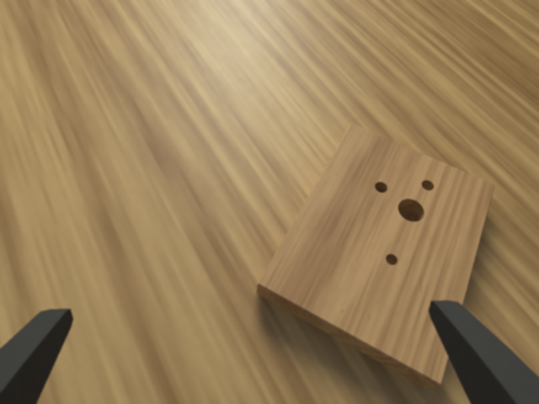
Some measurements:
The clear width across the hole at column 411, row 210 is 1.2 cm.
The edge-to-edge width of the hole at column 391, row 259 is 0.5 cm.
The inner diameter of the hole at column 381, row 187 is 0.6 cm.
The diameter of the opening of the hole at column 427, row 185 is 0.6 cm.
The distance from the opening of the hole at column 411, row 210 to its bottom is 1.1 cm.
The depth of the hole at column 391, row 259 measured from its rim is 0.5 cm.
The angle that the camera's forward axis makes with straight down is 30°.
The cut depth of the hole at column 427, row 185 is 0.4 cm.
